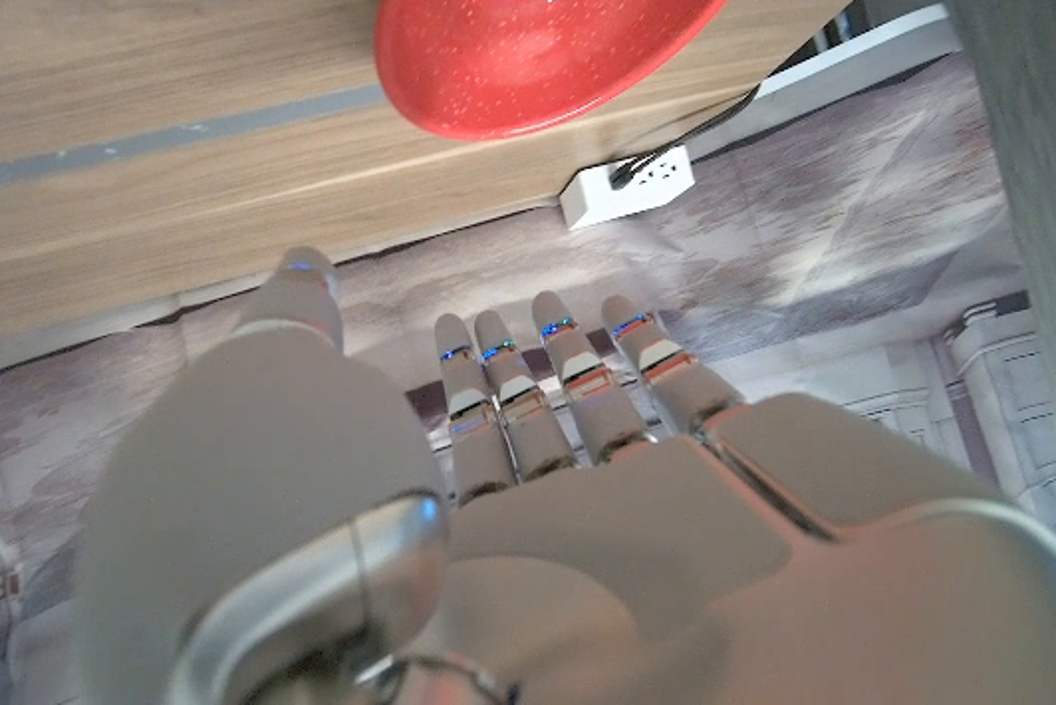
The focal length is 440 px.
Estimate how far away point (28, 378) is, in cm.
47.6
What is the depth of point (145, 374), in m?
0.481
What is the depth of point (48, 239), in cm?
32.6
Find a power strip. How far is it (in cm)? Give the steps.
Position in the image: (594, 205)
Opposite edges: (563, 204), (689, 169)
Size in pixels = √((689 − 563)² + (204 − 169)²) = 131 px
Actual size ≈ 14.8 cm
Distance from the camera = focal length × actual size ÷ size in pixels = 440 × 14.8 ÷ 131 = 49.7 cm
